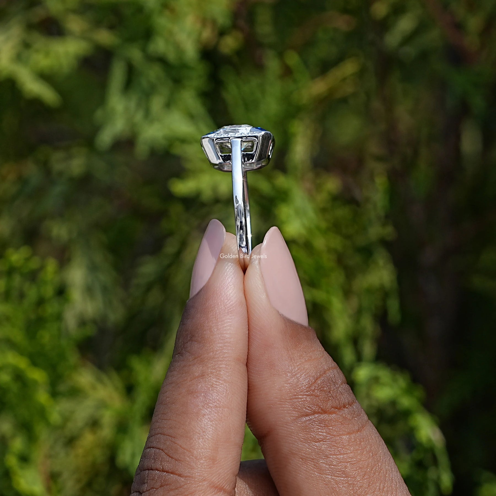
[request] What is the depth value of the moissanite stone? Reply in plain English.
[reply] Close to 138 mm.
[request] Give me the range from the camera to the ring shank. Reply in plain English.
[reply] The ring shank sits about 134 mm away.
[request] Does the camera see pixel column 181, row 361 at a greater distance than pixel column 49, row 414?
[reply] Nope.
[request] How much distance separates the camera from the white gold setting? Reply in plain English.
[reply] I'd estimate 134 mm.
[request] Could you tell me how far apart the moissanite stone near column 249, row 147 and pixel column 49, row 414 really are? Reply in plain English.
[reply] Close to 83 mm.
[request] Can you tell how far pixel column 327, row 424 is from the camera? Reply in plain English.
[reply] 132 mm from the camera.
